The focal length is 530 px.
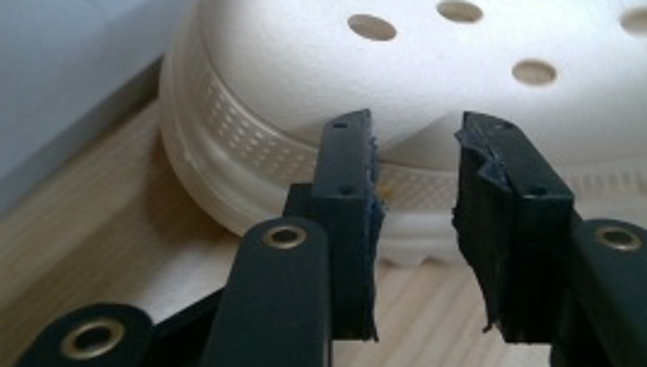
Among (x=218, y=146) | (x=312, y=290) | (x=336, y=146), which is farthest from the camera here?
(x=218, y=146)

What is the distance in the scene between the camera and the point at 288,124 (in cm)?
10.3

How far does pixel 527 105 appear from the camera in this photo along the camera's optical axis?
0.10 metres

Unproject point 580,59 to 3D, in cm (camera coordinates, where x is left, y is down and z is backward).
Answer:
(-6.2, -3.0, -11.9)

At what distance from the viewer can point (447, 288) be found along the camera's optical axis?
0.15 m

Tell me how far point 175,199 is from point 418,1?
0.08m

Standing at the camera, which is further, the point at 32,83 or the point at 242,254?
the point at 32,83

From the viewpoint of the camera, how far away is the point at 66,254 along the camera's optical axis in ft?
0.43

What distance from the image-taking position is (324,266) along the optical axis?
67mm

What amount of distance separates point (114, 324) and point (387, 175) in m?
0.06

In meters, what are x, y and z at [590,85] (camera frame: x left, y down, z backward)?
(-0.062, -0.023, -0.115)

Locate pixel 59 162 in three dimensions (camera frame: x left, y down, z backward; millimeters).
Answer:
(68, -6, -140)

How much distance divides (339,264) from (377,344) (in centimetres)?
7.0

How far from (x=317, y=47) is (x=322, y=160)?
0.089 feet

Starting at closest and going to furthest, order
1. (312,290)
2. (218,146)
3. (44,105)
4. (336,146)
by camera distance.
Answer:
(312,290) < (336,146) < (218,146) < (44,105)

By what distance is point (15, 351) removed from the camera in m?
0.12

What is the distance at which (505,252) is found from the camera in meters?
0.08

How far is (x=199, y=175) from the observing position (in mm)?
123

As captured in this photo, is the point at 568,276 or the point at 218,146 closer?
the point at 568,276

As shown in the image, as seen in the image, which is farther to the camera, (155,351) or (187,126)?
(187,126)

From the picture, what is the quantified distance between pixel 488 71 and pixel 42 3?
12.7cm

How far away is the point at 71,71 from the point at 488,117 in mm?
112

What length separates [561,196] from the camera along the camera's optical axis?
0.07 m
